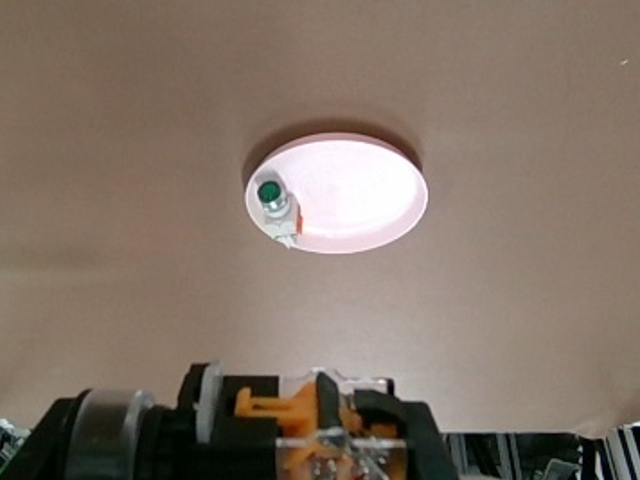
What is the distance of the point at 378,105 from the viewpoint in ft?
2.058

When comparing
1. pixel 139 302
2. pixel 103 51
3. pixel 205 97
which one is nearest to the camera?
pixel 103 51

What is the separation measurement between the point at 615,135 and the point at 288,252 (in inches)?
14.54

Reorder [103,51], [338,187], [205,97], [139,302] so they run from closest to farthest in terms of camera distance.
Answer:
[103,51] → [205,97] → [338,187] → [139,302]

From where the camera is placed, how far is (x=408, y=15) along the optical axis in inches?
21.56

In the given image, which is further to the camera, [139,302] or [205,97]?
[139,302]

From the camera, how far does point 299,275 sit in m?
0.859

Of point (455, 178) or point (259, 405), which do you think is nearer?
point (259, 405)

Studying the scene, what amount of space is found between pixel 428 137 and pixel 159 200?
290mm

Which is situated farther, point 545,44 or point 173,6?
point 545,44

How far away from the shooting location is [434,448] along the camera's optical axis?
138 millimetres

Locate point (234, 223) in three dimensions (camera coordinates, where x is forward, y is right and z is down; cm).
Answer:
(77.2, -9.5, -1.9)

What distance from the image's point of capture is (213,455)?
0.127 meters

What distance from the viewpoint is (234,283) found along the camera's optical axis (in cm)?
87.0

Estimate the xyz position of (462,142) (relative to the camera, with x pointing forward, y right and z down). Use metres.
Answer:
(0.669, 0.136, -0.094)

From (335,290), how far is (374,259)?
0.272 feet

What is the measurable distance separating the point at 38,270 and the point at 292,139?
1.283 feet

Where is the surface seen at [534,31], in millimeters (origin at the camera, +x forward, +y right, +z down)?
(564, 174, -170)

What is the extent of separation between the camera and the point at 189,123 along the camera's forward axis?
644 millimetres

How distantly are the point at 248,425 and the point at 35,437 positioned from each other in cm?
4.3

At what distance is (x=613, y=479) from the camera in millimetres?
1246

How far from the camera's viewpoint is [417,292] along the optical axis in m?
0.892

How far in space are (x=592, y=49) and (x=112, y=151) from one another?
0.448 m
